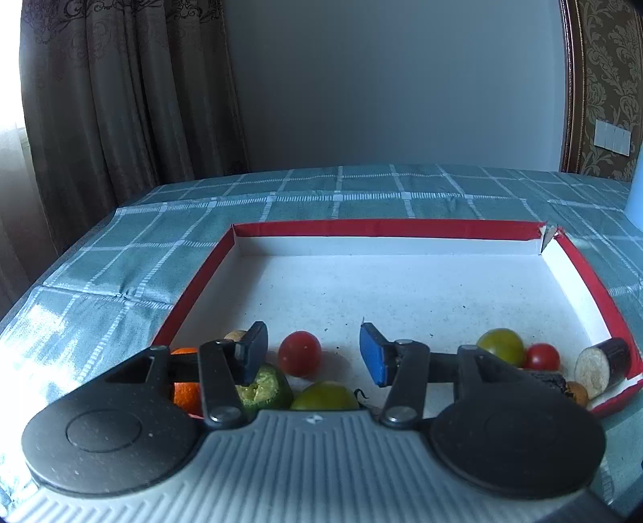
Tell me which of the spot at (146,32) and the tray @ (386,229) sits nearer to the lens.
The tray @ (386,229)

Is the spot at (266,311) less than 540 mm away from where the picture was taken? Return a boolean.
True

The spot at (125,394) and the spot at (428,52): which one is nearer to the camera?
The spot at (125,394)

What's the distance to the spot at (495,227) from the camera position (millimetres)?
241 mm

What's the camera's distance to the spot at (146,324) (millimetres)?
218 mm

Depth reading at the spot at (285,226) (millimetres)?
272 mm

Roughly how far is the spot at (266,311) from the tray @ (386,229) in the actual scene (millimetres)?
125 mm

